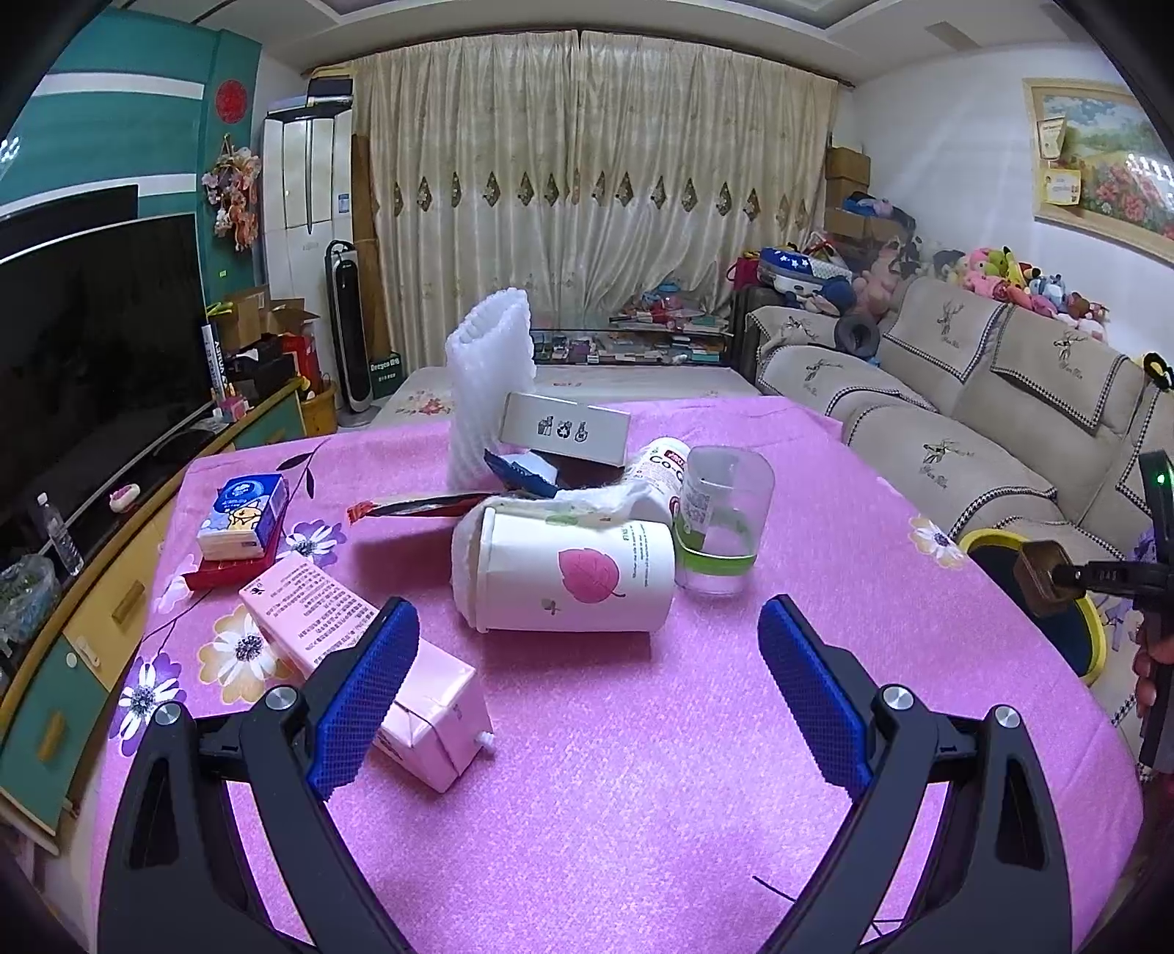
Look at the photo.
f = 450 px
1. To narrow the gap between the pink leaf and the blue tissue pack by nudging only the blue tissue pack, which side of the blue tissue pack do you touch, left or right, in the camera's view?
left
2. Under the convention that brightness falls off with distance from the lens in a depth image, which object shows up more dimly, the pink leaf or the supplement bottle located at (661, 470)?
the supplement bottle
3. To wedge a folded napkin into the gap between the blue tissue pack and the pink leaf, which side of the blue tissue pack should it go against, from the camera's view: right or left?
right
